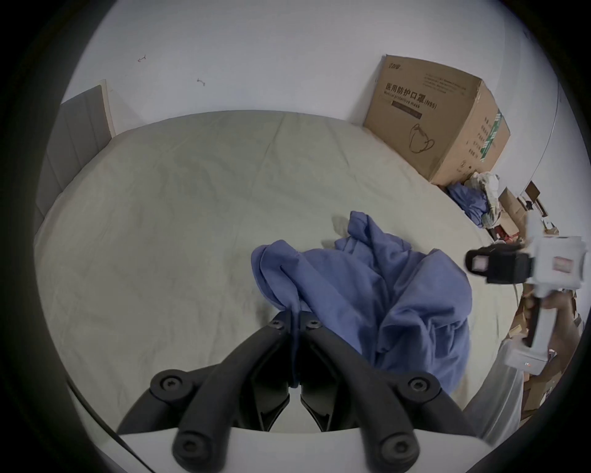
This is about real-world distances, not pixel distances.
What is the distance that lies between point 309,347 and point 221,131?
621 millimetres

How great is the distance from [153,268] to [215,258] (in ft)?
0.30

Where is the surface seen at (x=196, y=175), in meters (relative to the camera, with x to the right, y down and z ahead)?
(-0.203, -0.124, 0.304)

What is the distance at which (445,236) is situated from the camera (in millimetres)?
330

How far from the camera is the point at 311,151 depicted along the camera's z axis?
1.441 ft

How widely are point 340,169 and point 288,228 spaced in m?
0.24

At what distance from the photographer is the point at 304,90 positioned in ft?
2.28

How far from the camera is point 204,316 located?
16.2 cm

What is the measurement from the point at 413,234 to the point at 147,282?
45.4 cm

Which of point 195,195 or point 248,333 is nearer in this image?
point 248,333

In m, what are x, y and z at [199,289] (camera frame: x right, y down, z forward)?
(-0.113, 0.061, 0.180)

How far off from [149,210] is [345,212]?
1.159ft

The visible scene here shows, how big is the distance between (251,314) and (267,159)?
1.092ft

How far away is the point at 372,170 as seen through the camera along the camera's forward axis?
17.31 inches

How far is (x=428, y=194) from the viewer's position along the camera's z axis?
0.45 meters

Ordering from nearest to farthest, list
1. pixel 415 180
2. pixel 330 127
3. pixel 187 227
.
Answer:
1. pixel 187 227
2. pixel 415 180
3. pixel 330 127

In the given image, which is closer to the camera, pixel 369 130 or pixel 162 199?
pixel 162 199

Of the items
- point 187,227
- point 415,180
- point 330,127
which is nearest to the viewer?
point 187,227

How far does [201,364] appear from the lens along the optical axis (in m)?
0.13

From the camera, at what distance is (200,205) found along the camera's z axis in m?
0.26

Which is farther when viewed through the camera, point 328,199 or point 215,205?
point 328,199

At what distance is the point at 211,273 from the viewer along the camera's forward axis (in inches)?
7.64

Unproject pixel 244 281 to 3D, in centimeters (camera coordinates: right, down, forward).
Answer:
(-6.1, 5.3, 19.7)
